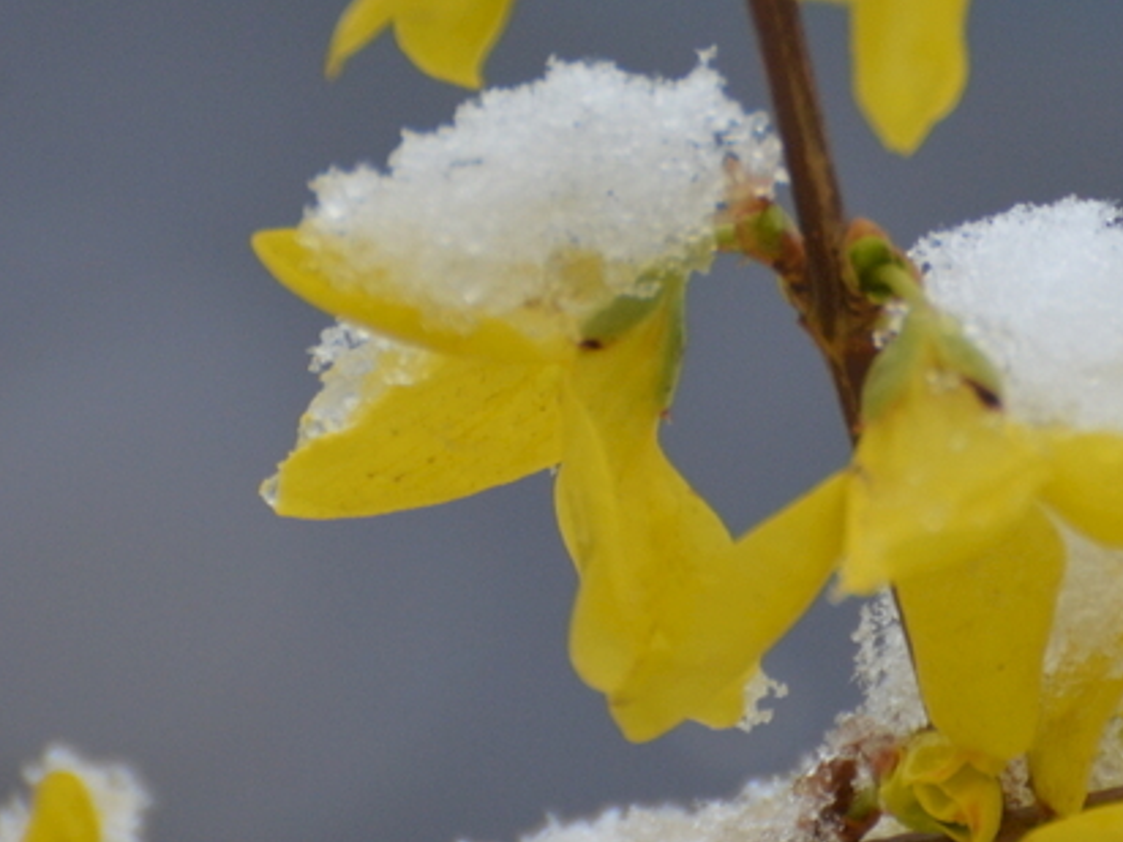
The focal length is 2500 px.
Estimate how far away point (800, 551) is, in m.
0.10
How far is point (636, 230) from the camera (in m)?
0.12
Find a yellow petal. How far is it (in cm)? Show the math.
Position in the image: (671, 549)
Opposite edges: (617, 341), (715, 720)
Size in the image = √((715 - 617)² + (720 - 341)²) = 391 px
Real size ≈ 1.6 cm
Depth = focal length × real size / size in the image = 2500 × 1.6 / 391 = 10.2 cm
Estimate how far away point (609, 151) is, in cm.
11.7
